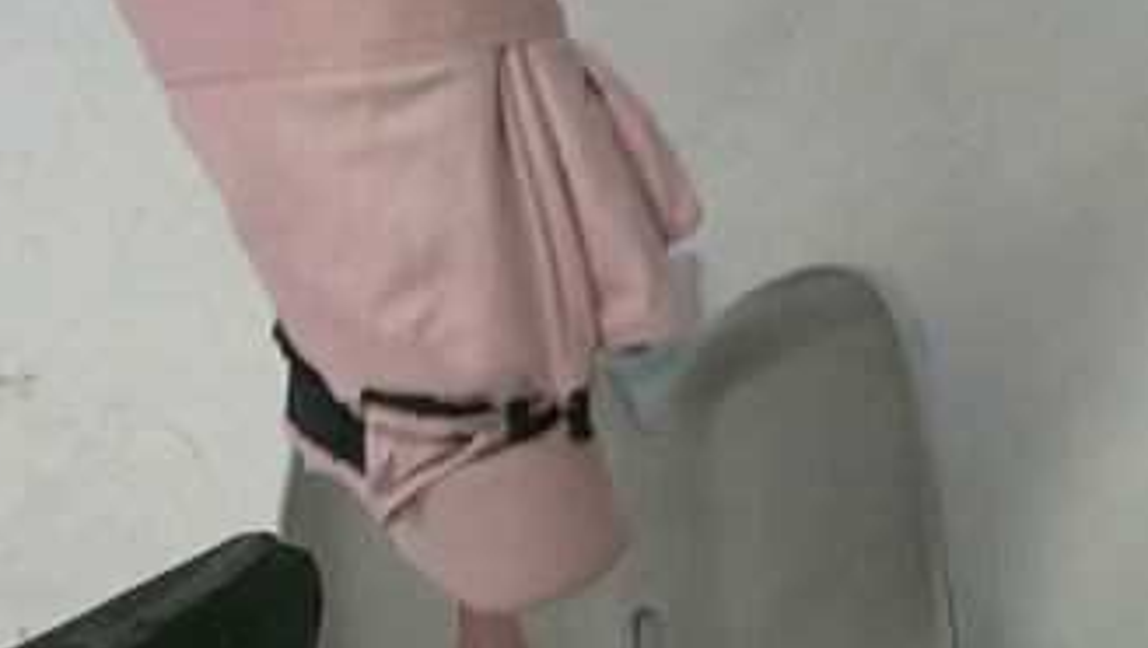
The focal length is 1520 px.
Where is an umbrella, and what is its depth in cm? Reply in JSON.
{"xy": [432, 148], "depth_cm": 18.1}
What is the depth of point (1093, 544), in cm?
36.4
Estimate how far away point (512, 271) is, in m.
0.189
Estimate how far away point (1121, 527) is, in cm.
36.4
